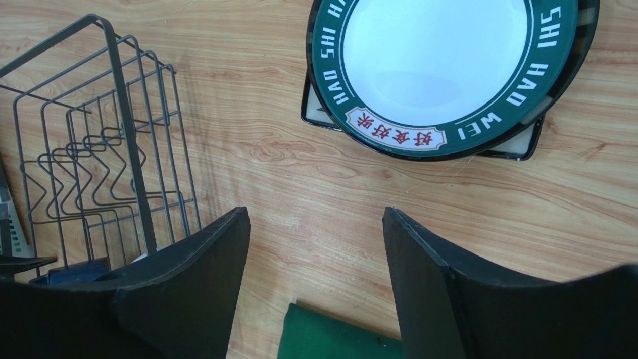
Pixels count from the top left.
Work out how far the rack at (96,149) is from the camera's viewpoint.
0.483 m
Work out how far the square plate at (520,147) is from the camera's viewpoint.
0.263 m
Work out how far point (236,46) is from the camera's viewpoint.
0.385 m
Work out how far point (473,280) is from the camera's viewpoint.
0.066 m
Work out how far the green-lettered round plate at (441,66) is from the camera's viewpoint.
0.279 m
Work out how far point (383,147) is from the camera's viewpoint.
0.277 m
